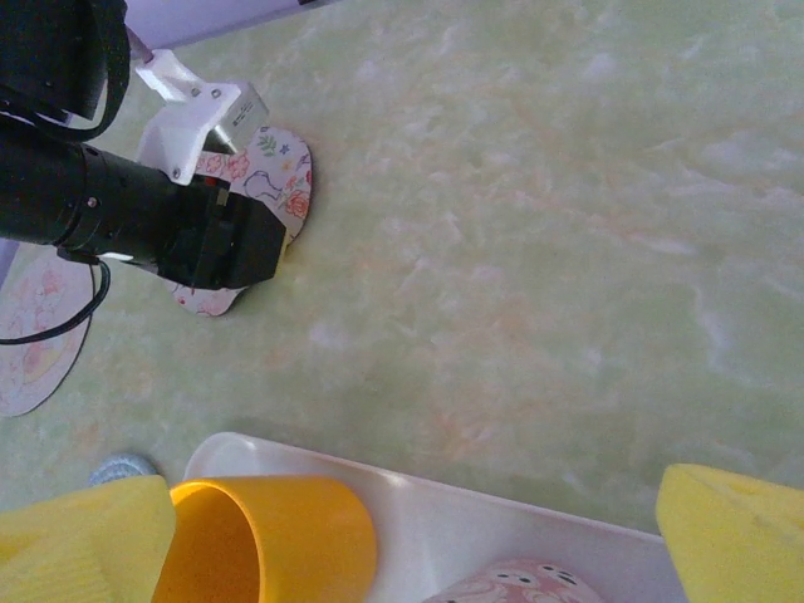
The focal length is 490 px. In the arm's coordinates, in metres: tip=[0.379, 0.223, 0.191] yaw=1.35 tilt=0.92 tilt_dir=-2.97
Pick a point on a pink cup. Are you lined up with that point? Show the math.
Pink cup: pixel (515, 584)
Going straight down, the gripper lands at: (577, 496)
Gap right in the image ≈ -0.015 m
Gap up in the image ≈ -0.030 m
Image right, in the arm's axes = (cos(yaw), sin(yaw)) = (cos(1.35), sin(1.35)) = (0.219, 0.976)
Image up, in the arm's axes = (-sin(yaw), cos(yaw)) = (-0.976, 0.219)
Move = gap right · image right + gap up · image up = -0.015 · (0.219, 0.976) + (-0.030) · (-0.976, 0.219) = (0.026, -0.021) m
Target = tip + move = (0.379, 0.223) + (0.026, -0.021) = (0.405, 0.202) m
Distance to move = √(0.026² + (-0.021)²) = 0.033 m
Lined up (within 0.02 m)? 0.033 ≥ 0.02, so no
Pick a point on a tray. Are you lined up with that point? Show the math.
Tray: pixel (478, 515)
Going straight down, the gripper lands at: (577, 496)
Gap right in the image ≈ -0.050 m
Gap up in the image ≈ -0.007 m
Image right, in the arm's axes = (cos(yaw), sin(yaw)) = (cos(1.35), sin(1.35)) = (0.219, 0.976)
Image up, in the arm's axes = (-sin(yaw), cos(yaw)) = (-0.976, 0.219)
Move = gap right · image right + gap up · image up = -0.050 · (0.219, 0.976) + (-0.007) · (-0.976, 0.219) = (-0.004, -0.050) m
Target = tip + move = (0.379, 0.223) + (-0.004, -0.050) = (0.375, 0.173) m
Distance to move = √((-0.004)² + (-0.050)²) = 0.050 m
Lined up (within 0.02 m)? 0.050 ≥ 0.02, so no
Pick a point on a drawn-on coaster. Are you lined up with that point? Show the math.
Drawn-on coaster: pixel (270, 176)
Going straight down, the gripper lands at: (577, 496)
Gap right in the image ≈ -0.209 m
Gap up in the image ≈ 0.254 m
Image right, in the arm's axes = (cos(yaw), sin(yaw)) = (cos(1.35), sin(1.35)) = (0.219, 0.976)
Image up, in the arm's axes = (-sin(yaw), cos(yaw)) = (-0.976, 0.219)
Move = gap right · image right + gap up · image up = -0.209 · (0.219, 0.976) + 0.254 · (-0.976, 0.219) = (-0.294, -0.148) m
Target = tip + move = (0.379, 0.223) + (-0.294, -0.148) = (0.085, 0.075) m
Distance to move = √((-0.294)² + (-0.148)²) = 0.329 m
Lined up (within 0.02 m)? 0.329 ≥ 0.02, so no
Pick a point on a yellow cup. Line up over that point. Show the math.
Yellow cup: pixel (277, 540)
Going straight down, the gripper lands at: (577, 496)
Gap right in the image ≈ -0.104 m
Gap up in the image ≈ -0.014 m
Image right, in the arm's axes = (cos(yaw), sin(yaw)) = (cos(1.35), sin(1.35)) = (0.219, 0.976)
Image up, in the arm's axes = (-sin(yaw), cos(yaw)) = (-0.976, 0.219)
Move = gap right · image right + gap up · image up = -0.104 · (0.219, 0.976) + (-0.014) · (-0.976, 0.219) = (-0.009, -0.105) m
Target = tip + move = (0.379, 0.223) + (-0.009, -0.105) = (0.370, 0.118) m
Distance to move = √((-0.009)² + (-0.105)²) = 0.105 m
Lined up before moving (within 0.02 m)? 0.105 ≥ 0.02, so no
